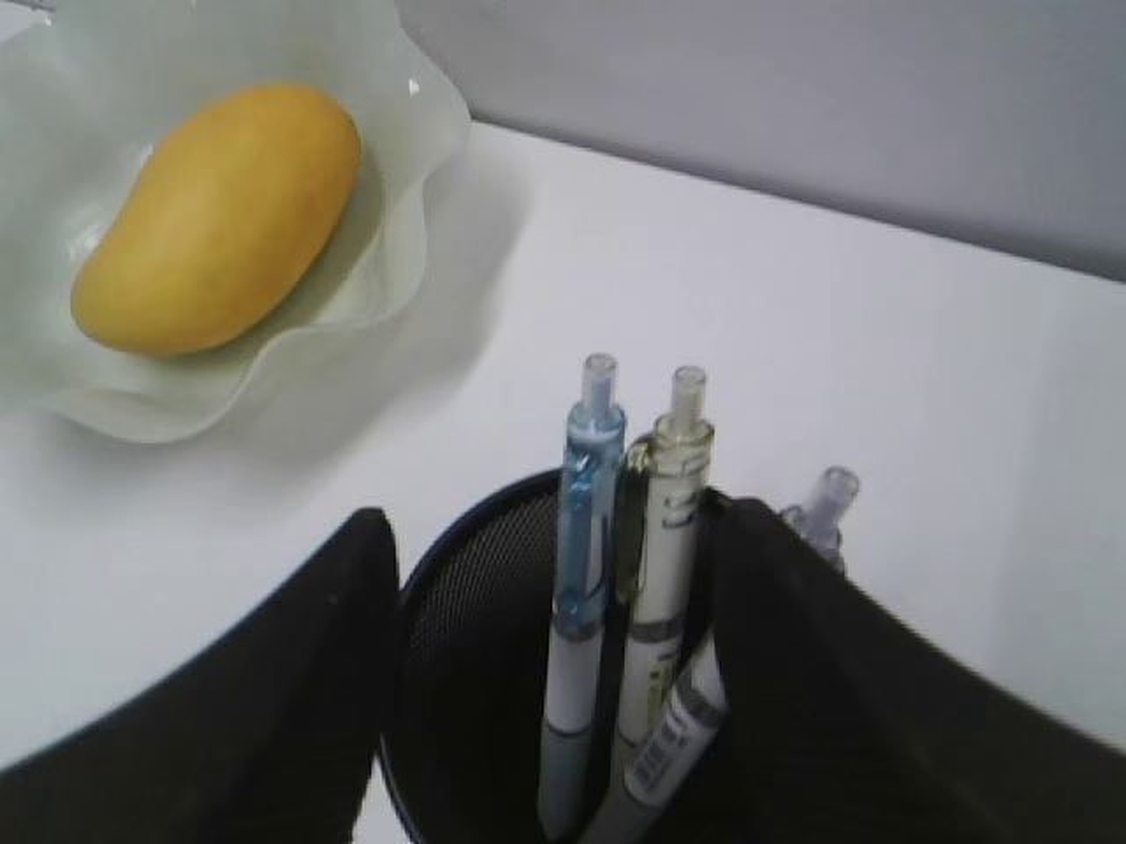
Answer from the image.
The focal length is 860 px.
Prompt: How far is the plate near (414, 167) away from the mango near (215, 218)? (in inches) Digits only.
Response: 2.7

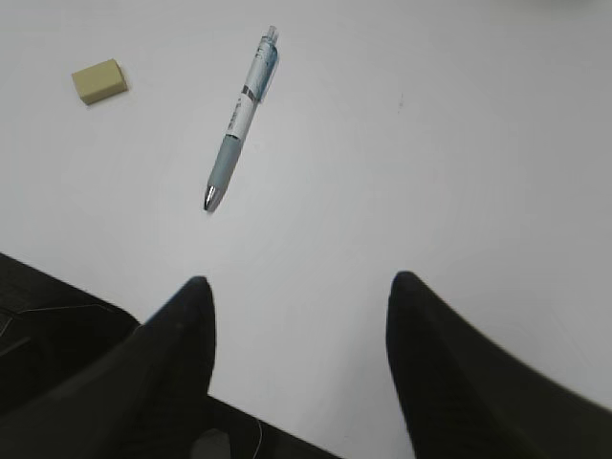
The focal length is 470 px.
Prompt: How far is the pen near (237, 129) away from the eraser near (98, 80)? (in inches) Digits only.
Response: 4.1

